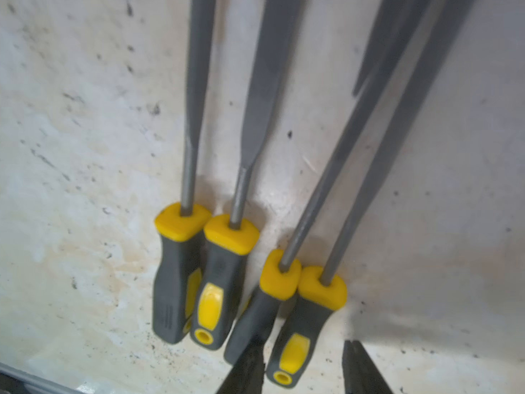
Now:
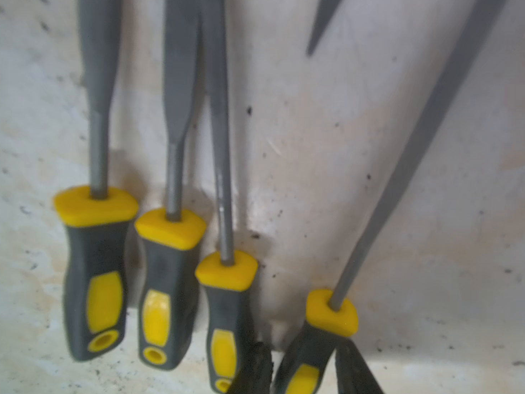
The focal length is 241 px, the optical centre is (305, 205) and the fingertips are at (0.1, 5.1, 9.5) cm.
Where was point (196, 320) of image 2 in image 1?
[239, 310]
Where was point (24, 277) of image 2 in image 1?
[101, 264]
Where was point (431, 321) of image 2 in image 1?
[455, 329]
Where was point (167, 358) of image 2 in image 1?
[214, 340]
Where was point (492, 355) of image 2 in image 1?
[519, 368]
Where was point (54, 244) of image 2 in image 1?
[126, 239]
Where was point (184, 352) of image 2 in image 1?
[226, 336]
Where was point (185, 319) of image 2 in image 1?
[234, 310]
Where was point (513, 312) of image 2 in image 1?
out of view
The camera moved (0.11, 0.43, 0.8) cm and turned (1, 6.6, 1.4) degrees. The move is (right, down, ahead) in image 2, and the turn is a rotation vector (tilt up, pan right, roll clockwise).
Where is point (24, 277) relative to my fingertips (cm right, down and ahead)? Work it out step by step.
In image 1: (101, 264)
Lens distortion: small
With the camera's turn undone = (101, 264) rotated by (-1, -6.6, -1.4) degrees = (49, 282)
Disparity in x = 49 - 24 = 25 px
Pixels from centre = 49 - 305 = -256 px
Depth = (focal length × move right - pixels from centre × move ahead) / disparity = (241 × 0.11 - (-256) × 0.8) / 25 = (26.51 - (-204.8)) / 25 = 231.31 / 25 = 9.3 cm
Right of the camera ≈ -10.9 cm
Down from the camera ≈ 2.6 cm
From the fingertips = (right, down, depth) - fingertips = (-10.9, 2.6, 9.3) - (0.1, 5.1, 9.5) = (-11.0, -2.5, -0.2) cm
Between the fingers? no
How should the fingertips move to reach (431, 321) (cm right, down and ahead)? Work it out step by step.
In image 1: (455, 329)
Lens distortion: small
With the camera's turn undone = (455, 329) rotated by (-1, -6.6, -1.4) degrees = (423, 323)
Disparity in x = 423 - 431 = -8 px, too small to triangulate
Estimated depth ≈ 8.1 cm
Right of the camera ≈ 4.2 cm
Down from the camera ≈ 3.7 cm
From the fingertips = (right, down, depth) - fingertips = (4.2, 3.7, 8.1) - (0.1, 5.1, 9.5) = (4.1, -1.4, -1.4) cm
Between the fingers? no
